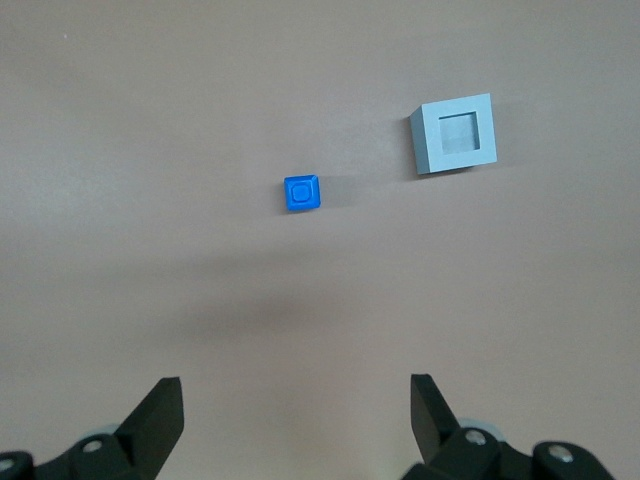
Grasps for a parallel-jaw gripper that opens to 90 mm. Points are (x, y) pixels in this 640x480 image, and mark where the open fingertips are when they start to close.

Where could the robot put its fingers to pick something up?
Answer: [[280, 195], [326, 190]]

